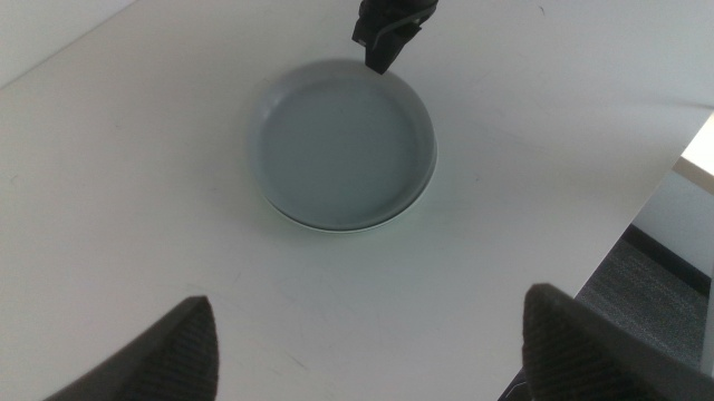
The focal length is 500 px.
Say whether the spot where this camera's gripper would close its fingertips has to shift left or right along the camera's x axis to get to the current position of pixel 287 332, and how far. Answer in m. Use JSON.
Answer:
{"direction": "left", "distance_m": 0.065}

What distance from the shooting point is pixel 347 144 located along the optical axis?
0.532 metres

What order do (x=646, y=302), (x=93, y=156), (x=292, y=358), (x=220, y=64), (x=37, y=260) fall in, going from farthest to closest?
(x=646, y=302) → (x=220, y=64) → (x=93, y=156) → (x=37, y=260) → (x=292, y=358)

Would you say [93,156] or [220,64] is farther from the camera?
[220,64]

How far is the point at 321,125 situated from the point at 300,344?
0.232m

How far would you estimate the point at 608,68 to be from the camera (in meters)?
0.574

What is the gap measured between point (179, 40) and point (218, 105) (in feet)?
0.401

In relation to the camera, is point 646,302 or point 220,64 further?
point 646,302

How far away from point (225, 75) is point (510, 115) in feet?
1.089

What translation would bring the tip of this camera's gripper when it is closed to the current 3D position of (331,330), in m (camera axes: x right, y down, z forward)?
(-0.026, 0.083, 0.326)

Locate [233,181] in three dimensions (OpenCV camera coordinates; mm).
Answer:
(-127, -20, 523)

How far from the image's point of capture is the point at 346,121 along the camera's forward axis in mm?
545

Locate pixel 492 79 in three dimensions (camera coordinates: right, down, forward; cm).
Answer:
(15.4, -13.8, 57.5)

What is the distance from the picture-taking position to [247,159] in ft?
1.693

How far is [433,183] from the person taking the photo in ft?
1.681

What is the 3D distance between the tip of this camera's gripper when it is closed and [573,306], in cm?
4.4

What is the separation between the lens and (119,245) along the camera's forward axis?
1.601 feet

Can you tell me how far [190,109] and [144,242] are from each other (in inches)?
6.65

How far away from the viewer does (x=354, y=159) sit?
1.714ft

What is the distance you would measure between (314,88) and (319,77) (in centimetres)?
1.4

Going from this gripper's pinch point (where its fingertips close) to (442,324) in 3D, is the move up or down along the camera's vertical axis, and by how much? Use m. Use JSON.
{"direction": "down", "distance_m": 0.078}

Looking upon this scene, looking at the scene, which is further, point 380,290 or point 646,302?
point 646,302

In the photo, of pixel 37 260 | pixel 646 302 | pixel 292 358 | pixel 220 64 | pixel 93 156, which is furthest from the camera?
pixel 646 302

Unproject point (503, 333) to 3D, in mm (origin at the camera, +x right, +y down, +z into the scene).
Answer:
(128, 116, 440)

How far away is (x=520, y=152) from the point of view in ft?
1.724

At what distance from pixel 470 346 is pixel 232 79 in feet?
1.312

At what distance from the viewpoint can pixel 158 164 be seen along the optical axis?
53.6 centimetres
